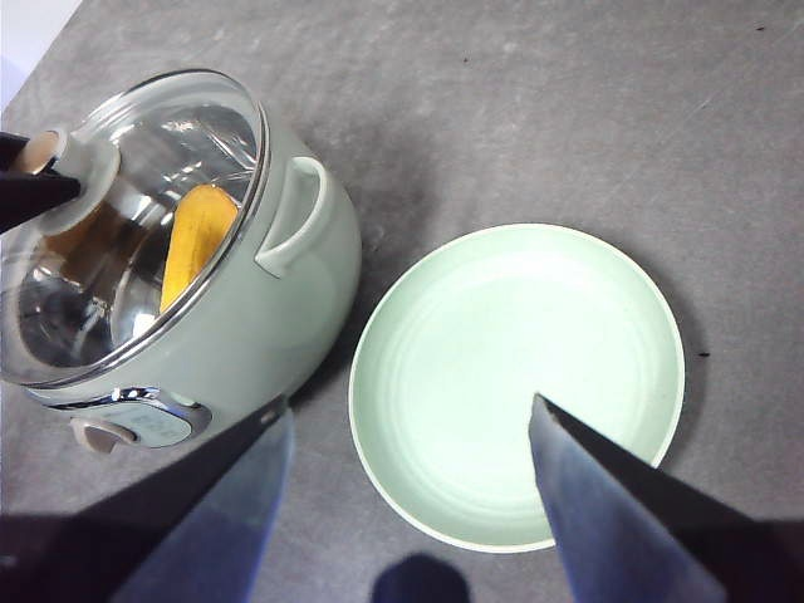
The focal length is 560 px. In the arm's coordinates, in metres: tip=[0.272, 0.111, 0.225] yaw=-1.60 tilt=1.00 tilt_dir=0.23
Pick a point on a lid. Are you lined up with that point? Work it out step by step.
Lid: at (98, 273)
Spot straight below the gripper: (556, 558)
Error right in the picture ≈ -0.317 m
Error up in the picture ≈ 0.211 m
Picture right, in the arm's axes = (cos(yaw), sin(yaw)) = (cos(-1.60), sin(-1.60)) = (-0.029, -1.000)
Picture up, in the arm's axes = (-sin(yaw), cos(yaw)) = (1.000, -0.029)
Move = error right * picture right + error up * picture up = -0.317 * (-0.029, -1.000) + 0.211 * (1.000, -0.029) = (0.220, 0.311) m
Goal = tip + move = (0.272, 0.111) + (0.220, 0.311) = (0.492, 0.422) m
Distance to move = sqrt(0.220^2 + 0.311^2) = 0.381 m
Lined up (within 0.02 m)? 0.381 >= 0.02, so no
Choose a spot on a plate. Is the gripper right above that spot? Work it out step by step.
Plate: at (518, 310)
Spot straight below the gripper: (556, 558)
Error right in the picture ≈ -0.002 m
Error up in the picture ≈ 0.145 m
Picture right, in the arm's axes = (cos(yaw), sin(yaw)) = (cos(-1.60), sin(-1.60)) = (-0.029, -1.000)
Picture up, in the arm's axes = (-sin(yaw), cos(yaw)) = (1.000, -0.029)
Move = error right * picture right + error up * picture up = -0.002 * (-0.029, -1.000) + 0.145 * (1.000, -0.029) = (0.145, -0.002) m
Goal = tip + move = (0.272, 0.111) + (0.145, -0.002) = (0.417, 0.109) m
Distance to move = sqrt(0.145^2 + (-0.002)^2) = 0.145 m
Lined up (within 0.02 m)? 0.145 >= 0.02, so no
